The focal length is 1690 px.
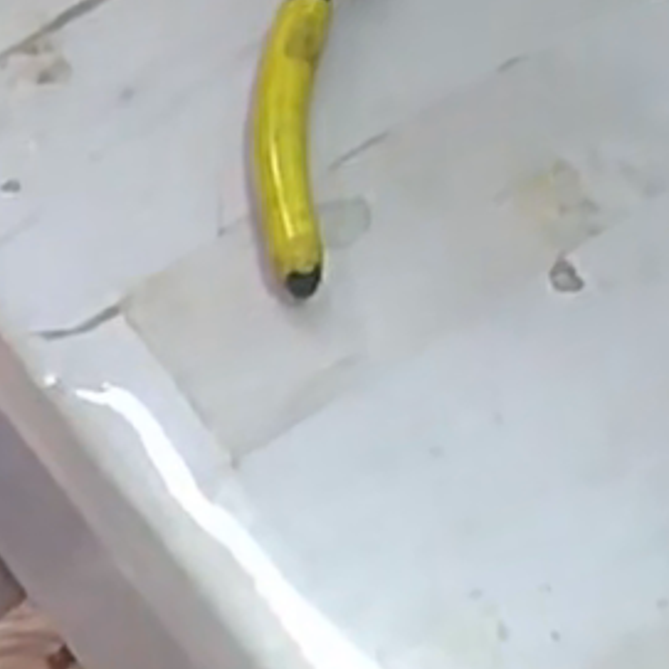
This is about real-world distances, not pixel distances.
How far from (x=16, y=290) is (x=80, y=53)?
0.053 metres

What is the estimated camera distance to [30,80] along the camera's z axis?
0.318 meters

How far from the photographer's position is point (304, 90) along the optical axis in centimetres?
30.2

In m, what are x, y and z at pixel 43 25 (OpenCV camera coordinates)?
(-0.056, -0.059, 0.323)

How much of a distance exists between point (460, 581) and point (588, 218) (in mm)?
72

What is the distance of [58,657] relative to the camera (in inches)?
20.43

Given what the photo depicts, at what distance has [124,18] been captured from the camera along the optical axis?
32.5cm

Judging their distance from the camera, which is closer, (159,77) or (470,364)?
(470,364)

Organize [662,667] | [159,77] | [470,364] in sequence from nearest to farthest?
[662,667]
[470,364]
[159,77]

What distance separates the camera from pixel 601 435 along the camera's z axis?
0.270 meters

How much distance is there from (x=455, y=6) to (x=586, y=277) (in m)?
0.066

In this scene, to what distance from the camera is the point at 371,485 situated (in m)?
0.265

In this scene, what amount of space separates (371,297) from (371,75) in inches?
1.95

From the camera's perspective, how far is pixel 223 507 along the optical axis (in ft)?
0.873

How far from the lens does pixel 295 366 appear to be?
28.0 cm

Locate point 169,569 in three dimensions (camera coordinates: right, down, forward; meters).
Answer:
(-0.026, 0.037, 0.261)

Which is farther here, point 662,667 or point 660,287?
point 660,287

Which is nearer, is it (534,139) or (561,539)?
(561,539)

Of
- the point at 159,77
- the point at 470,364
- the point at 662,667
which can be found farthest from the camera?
the point at 159,77

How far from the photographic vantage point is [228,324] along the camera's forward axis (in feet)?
0.937

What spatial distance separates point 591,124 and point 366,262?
48 mm

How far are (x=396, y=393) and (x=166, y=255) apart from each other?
5.0 cm

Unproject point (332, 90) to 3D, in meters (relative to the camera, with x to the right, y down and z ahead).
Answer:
(-0.001, -0.044, 0.307)
